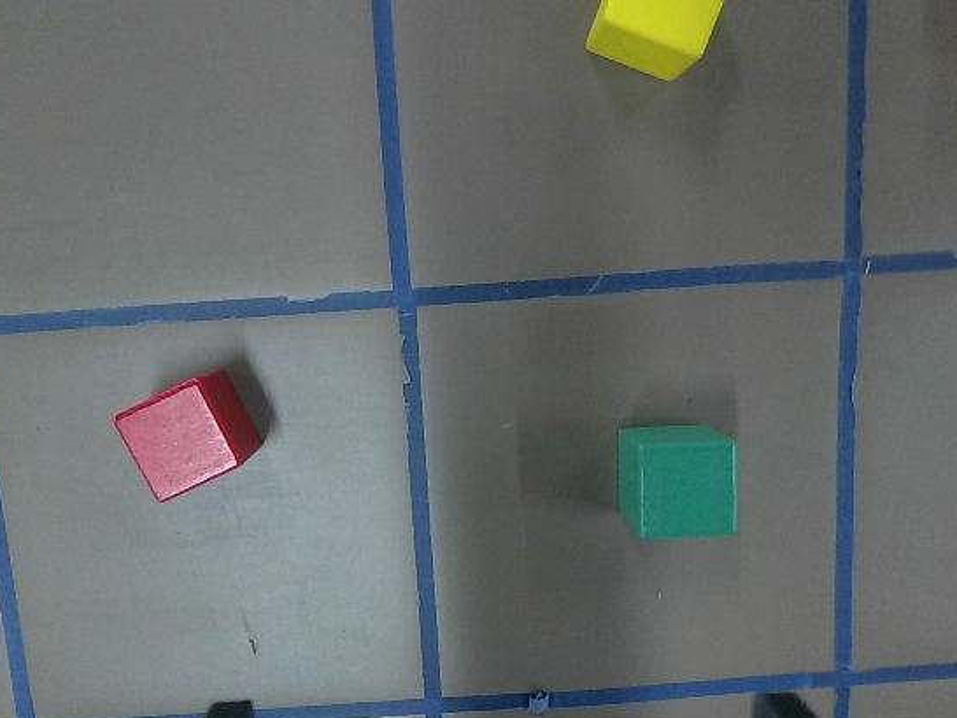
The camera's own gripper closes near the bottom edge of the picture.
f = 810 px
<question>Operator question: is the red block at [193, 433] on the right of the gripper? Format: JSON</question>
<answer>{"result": false}</answer>
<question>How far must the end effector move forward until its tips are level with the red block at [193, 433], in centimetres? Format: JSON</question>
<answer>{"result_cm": 24.6}</answer>
